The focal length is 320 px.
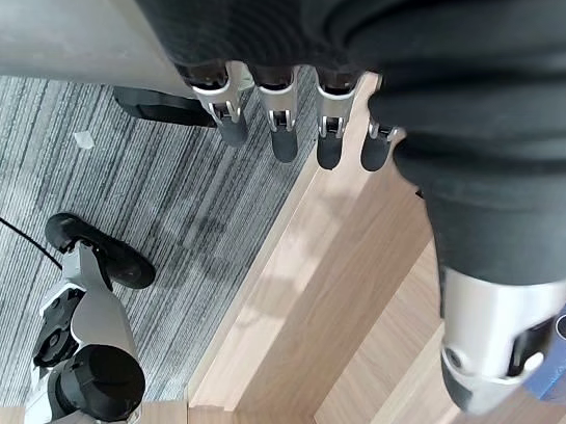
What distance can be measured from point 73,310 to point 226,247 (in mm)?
308

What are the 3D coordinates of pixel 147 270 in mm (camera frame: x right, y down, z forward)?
(-257, 114, 644)

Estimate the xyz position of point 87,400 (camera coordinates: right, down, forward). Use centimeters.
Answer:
(-17.4, 16.9, 29.3)

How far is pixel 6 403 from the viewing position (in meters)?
0.662

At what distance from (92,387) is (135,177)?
38.8 cm

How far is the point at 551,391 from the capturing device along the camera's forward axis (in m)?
0.301

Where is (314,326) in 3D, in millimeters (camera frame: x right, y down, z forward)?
(73, 263, 725)

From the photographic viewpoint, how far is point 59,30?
0.595 feet

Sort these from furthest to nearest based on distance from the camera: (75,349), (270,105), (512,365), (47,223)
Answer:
(47,223)
(75,349)
(270,105)
(512,365)

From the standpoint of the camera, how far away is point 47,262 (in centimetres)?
61.0

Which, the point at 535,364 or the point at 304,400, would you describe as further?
the point at 304,400

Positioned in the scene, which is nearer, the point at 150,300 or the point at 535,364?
the point at 535,364

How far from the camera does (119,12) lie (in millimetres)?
186

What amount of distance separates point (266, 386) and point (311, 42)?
2.621ft

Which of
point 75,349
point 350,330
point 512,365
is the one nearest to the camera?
point 512,365

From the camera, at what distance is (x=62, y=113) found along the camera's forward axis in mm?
553

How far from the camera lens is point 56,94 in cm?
54.4

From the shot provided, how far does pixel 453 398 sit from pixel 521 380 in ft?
0.070

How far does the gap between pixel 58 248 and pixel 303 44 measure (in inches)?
25.58

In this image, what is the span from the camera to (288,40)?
7.0 centimetres

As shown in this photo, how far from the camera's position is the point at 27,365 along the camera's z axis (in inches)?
25.67

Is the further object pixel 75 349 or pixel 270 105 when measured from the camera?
pixel 75 349

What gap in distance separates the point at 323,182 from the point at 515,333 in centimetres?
57.2
